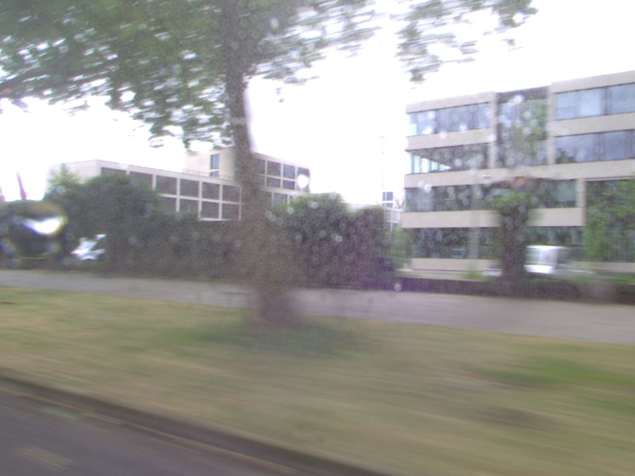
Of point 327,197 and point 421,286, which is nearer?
point 421,286

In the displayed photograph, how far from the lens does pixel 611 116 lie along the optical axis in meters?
43.4

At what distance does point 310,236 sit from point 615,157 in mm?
41400

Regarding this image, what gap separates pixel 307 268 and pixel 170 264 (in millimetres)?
7232

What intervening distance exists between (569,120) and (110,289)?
41.3m

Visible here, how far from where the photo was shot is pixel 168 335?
28.3 ft

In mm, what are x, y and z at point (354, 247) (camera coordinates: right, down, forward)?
(1252, 284, 17984)

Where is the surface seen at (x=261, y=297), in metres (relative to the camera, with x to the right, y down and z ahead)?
(-0.78, 0.81, 7.89)

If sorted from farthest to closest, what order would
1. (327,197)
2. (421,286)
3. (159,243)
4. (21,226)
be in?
(21,226), (159,243), (327,197), (421,286)

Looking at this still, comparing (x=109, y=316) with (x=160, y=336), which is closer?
(x=160, y=336)

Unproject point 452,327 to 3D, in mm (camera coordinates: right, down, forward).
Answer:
(2395, 1533, 9466)

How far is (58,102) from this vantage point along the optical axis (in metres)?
26.2

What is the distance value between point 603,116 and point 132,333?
4552cm

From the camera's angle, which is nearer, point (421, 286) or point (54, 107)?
point (421, 286)

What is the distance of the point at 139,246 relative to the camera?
986 inches

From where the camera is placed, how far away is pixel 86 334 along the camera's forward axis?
28.8ft

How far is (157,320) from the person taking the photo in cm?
1038

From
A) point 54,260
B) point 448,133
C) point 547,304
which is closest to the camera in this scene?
point 547,304

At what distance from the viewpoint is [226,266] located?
71.1ft

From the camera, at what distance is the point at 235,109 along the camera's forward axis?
8176 millimetres

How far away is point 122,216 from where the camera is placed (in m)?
26.1

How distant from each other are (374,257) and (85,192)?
1777 cm

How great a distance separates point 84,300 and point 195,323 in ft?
17.8
